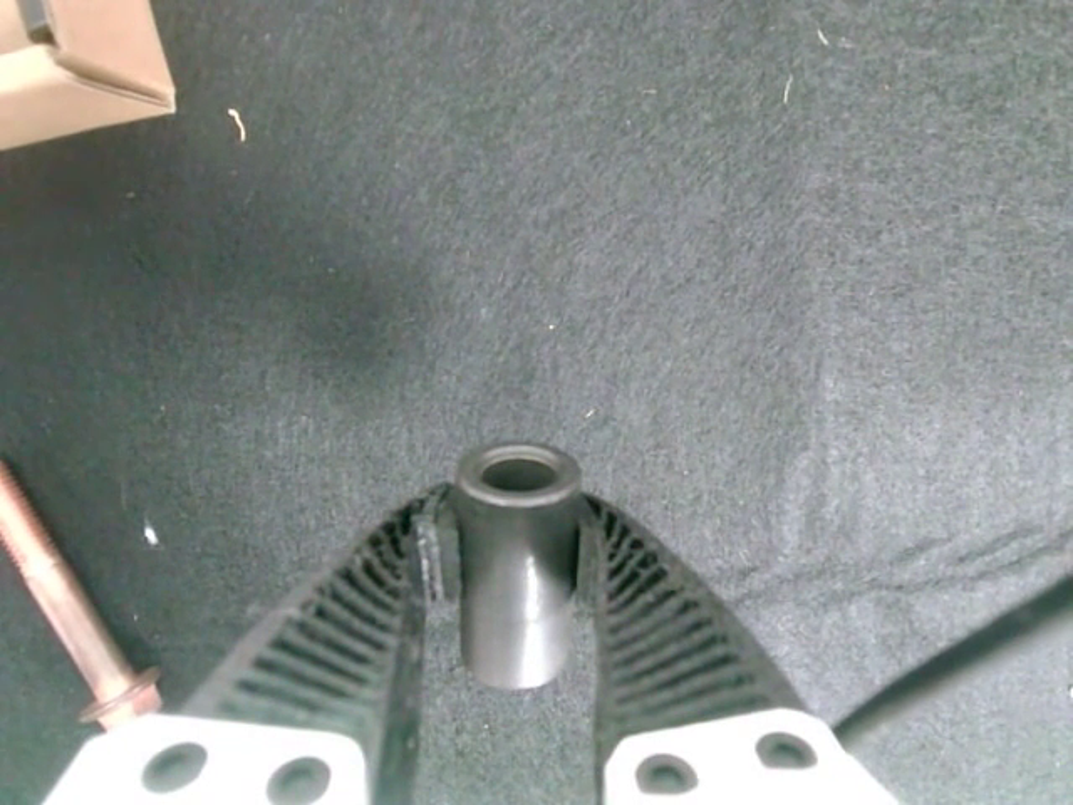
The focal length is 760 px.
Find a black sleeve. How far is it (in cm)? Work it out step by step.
Location: (515, 587)
Edges: (514, 444), (533, 687)
Size in the image = sqrt((533 - 514)^2 + (687 - 444)^2) = 244 px
Actual size: about 4.1 cm
Depth = focal length * actual size / size in the image = 760 * 4.1 / 244 = 12.8 cm
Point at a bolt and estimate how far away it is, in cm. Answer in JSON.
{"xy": [59, 604], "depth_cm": 20.0}
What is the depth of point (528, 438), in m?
0.20
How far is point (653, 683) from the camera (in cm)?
8.6
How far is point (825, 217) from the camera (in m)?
0.18
